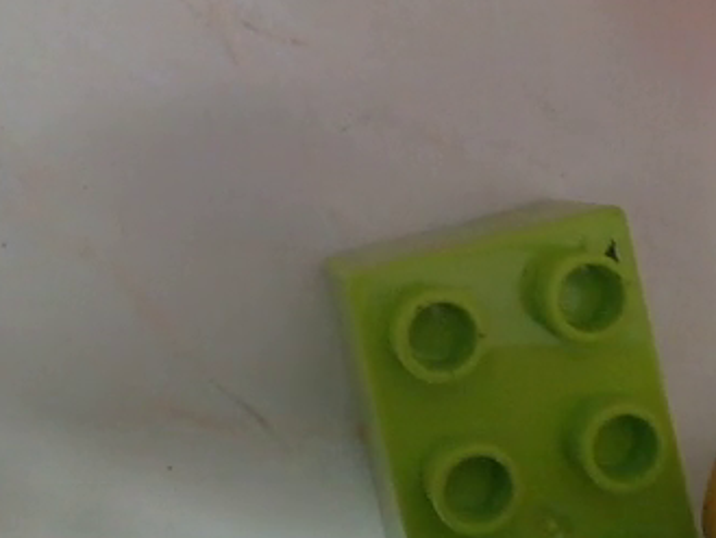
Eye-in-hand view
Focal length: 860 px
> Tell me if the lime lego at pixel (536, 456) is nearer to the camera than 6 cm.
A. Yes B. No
B. No
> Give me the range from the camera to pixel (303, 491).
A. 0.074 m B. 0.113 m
B. 0.113 m
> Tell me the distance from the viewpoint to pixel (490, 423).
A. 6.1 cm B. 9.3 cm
B. 9.3 cm
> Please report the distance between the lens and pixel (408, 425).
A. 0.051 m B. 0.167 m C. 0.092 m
C. 0.092 m
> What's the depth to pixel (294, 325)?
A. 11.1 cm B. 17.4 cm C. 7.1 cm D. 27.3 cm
A. 11.1 cm
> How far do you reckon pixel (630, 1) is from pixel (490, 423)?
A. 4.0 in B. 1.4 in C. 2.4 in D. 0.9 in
C. 2.4 in
